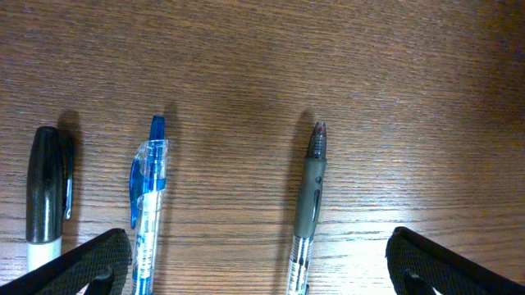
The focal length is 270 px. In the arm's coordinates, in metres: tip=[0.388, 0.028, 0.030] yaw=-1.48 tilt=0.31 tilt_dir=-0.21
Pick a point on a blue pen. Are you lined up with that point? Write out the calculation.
Blue pen: pixel (150, 161)
Going straight down, the gripper lands at: (253, 202)
Error right in the picture ≈ -0.046 m
Error up in the picture ≈ 0.023 m
Picture right, in the arm's axes = (cos(yaw), sin(yaw)) = (cos(-1.48), sin(-1.48)) = (0.091, -0.996)
Picture up, in the arm's axes = (-sin(yaw), cos(yaw)) = (0.996, 0.091)
Move = error right · picture right + error up · picture up = -0.046 · (0.091, -0.996) + 0.023 · (0.996, 0.091) = (0.019, 0.048) m
Target = tip + move = (0.388, 0.028) + (0.019, 0.048) = (0.407, 0.076) m
Distance to move = √(0.019² + 0.048²) = 0.052 m
Lined up (within 0.02 m)? 0.052 ≥ 0.02, so no
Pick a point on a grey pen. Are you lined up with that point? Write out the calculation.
Grey pen: pixel (310, 189)
Going straight down, the gripper lands at: (253, 202)
Error right in the picture ≈ 0.026 m
Error up in the picture ≈ 0.009 m
Picture right, in the arm's axes = (cos(yaw), sin(yaw)) = (cos(-1.48), sin(-1.48)) = (0.091, -0.996)
Picture up, in the arm's axes = (-sin(yaw), cos(yaw)) = (0.996, 0.091)
Move = error right · picture right + error up · picture up = 0.026 · (0.091, -0.996) + 0.009 · (0.996, 0.091) = (0.011, -0.025) m
Target = tip + move = (0.388, 0.028) + (0.011, -0.025) = (0.399, 0.003) m
Distance to move = √(0.011² + (-0.025)²) = 0.027 m
Lined up (within 0.02 m)? 0.027 ≥ 0.02, so no
